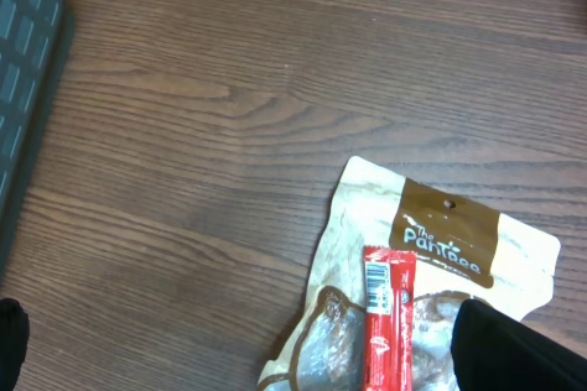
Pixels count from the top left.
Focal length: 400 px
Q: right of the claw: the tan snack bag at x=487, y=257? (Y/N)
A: Y
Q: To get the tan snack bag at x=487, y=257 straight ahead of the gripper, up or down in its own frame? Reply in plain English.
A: In the gripper frame, pointing straight at the tan snack bag at x=487, y=257 requires the gripper to move down.
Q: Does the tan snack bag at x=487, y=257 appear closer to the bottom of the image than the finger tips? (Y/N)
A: N.
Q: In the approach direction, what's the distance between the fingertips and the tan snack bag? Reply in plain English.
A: The approach depth from the fingertips to the tan snack bag is about 15.0 centimetres.
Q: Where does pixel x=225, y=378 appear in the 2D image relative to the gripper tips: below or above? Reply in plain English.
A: Pixel x=225, y=378 appears below the gripper tips in the 2D image.
